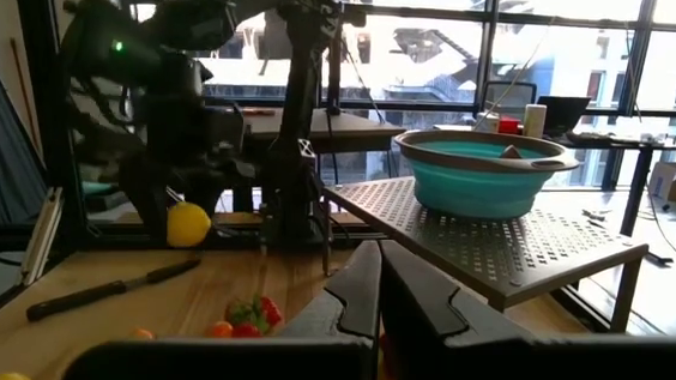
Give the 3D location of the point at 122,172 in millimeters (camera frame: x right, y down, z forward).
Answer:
(-202, -17, 367)

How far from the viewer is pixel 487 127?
7.250ft

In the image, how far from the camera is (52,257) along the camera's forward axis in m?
0.595

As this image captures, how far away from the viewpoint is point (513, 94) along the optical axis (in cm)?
336.8

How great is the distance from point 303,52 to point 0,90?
3.092 metres

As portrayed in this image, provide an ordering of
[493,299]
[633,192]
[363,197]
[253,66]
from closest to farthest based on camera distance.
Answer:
[493,299] → [363,197] → [633,192] → [253,66]

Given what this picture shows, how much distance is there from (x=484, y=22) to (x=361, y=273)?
3.708m

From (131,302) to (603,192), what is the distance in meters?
3.965

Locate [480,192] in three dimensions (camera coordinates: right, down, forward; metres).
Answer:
(0.148, 0.002, 0.399)

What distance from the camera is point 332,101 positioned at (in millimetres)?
1516

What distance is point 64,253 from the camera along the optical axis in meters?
0.618

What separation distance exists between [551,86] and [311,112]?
3444 millimetres

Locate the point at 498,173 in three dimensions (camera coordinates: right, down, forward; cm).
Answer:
(15.8, -1.7, 37.9)

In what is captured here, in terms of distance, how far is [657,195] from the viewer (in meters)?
3.448

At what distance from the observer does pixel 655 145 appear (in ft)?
7.328

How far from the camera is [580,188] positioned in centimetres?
348.2

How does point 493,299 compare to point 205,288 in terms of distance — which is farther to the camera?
point 205,288

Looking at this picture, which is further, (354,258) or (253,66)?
(253,66)

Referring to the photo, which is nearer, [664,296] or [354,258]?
[354,258]

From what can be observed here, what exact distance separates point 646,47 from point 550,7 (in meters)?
0.959

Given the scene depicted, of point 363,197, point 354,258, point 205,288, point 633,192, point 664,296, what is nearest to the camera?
point 354,258

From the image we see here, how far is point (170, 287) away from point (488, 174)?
443 millimetres

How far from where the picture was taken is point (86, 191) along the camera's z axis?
0.626 metres
